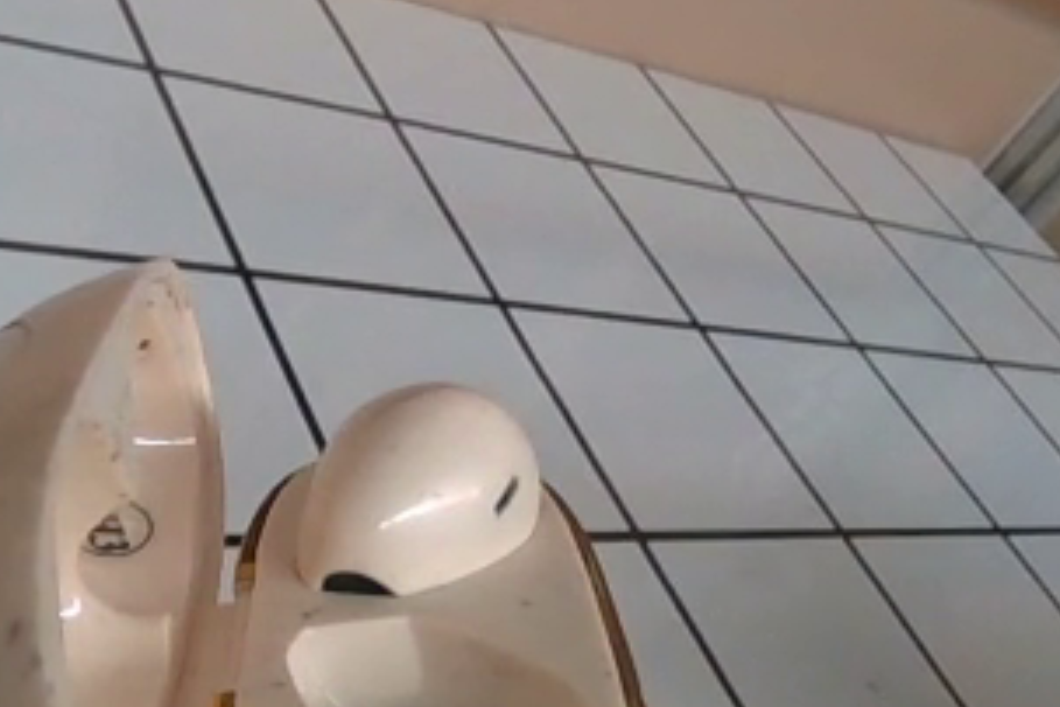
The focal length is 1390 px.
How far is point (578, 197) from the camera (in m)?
0.555
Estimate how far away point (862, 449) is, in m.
0.522
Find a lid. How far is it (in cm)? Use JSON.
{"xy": [33, 547], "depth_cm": 7.4}
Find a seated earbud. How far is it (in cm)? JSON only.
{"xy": [432, 484], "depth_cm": 8.4}
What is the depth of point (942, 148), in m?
0.859
